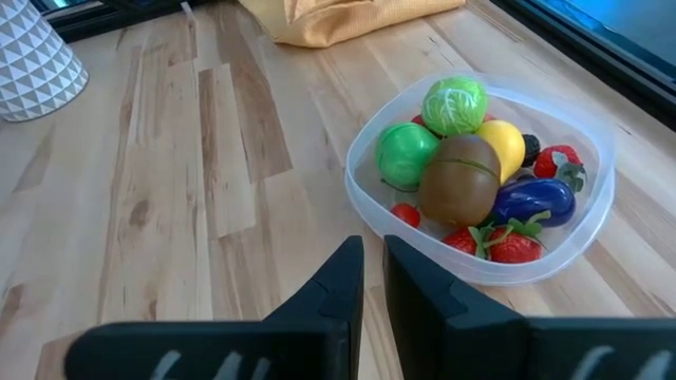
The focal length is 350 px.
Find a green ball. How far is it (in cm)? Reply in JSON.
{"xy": [456, 98], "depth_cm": 25.1}
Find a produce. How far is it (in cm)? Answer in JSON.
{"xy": [461, 177], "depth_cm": 21.5}
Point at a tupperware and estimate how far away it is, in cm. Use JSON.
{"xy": [545, 116], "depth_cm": 28.9}
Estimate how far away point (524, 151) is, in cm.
26.4
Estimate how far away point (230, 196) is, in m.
0.325
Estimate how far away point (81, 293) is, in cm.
28.6
